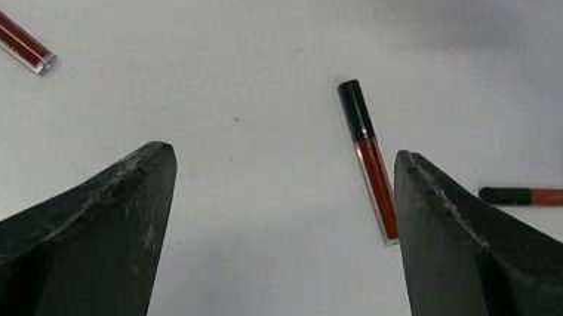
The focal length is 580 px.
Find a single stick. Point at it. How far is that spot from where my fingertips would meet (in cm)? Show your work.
Where the fingertips would meet: pixel (280, 161), depth ~ 14.9 cm
Single stick: pixel (369, 162), depth ~ 35.9 cm
Forward = object depth - fingertip depth = 35.9 - 14.9 = 21.0 cm
Right of the fingertips ~ 4.7 cm
Down from the fingertips ~ 2.4 cm
Total distance = sqrt(forward**2 + right**2 + down**2) = sqrt(21.0**2 + 4.7**2 + 2.4**2) = 21.7 cm
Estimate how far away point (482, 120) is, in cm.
42.3
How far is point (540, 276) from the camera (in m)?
0.068
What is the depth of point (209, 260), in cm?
30.4
